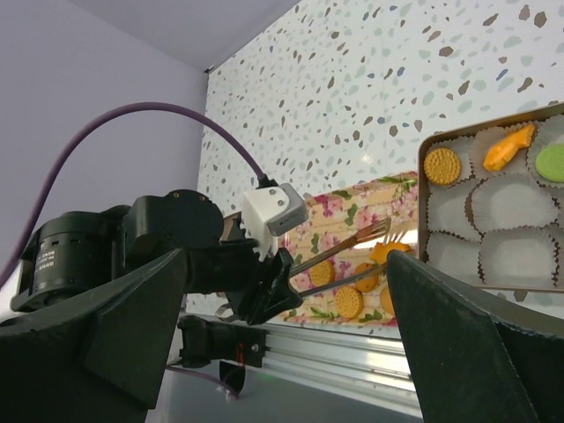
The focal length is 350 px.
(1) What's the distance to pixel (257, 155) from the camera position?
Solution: 78.9 cm
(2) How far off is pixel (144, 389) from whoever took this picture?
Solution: 10.6 cm
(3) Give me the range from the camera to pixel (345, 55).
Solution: 64.3 cm
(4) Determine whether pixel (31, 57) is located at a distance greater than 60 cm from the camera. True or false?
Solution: true
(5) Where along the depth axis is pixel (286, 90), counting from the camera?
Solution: 75.6 cm
